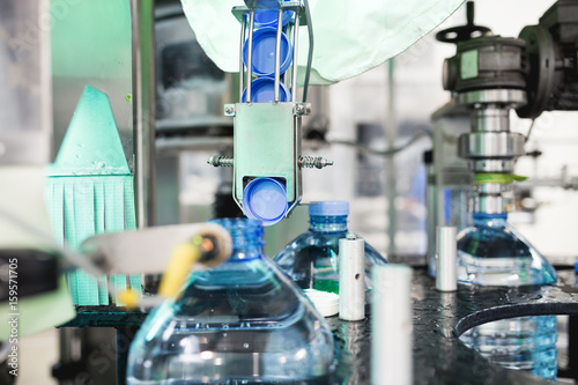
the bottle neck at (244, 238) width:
36 mm
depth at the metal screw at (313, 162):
675 mm
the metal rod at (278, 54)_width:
4 mm
